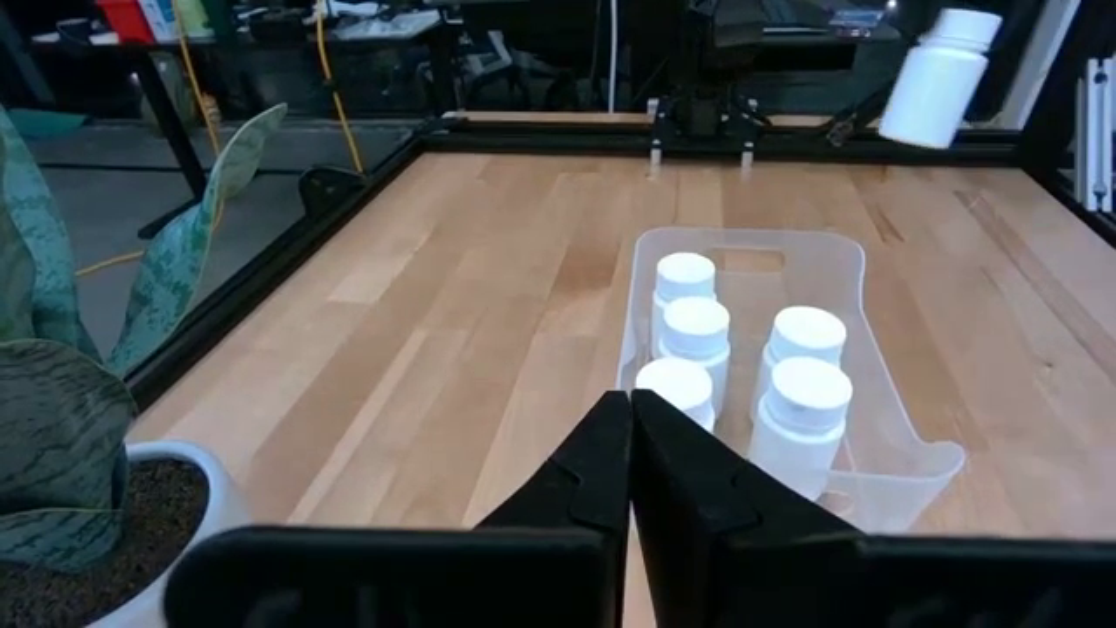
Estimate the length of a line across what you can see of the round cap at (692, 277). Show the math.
True span: about 3.5 cm
Edge pixels: (656, 277), (714, 277)
Apparent span = 714 - 656 = 58 px
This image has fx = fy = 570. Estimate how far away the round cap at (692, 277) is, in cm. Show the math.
Distance = focal length * true span / apparent span = 570 * 3.5 / 58 = 34.4 cm
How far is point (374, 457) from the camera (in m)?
0.337
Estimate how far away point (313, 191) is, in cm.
61.3
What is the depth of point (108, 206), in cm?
279.7
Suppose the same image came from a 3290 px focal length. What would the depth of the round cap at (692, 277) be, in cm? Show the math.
Distance = focal length * true span / apparent span = 3290 * 3.5 / 58 = 198.5 cm
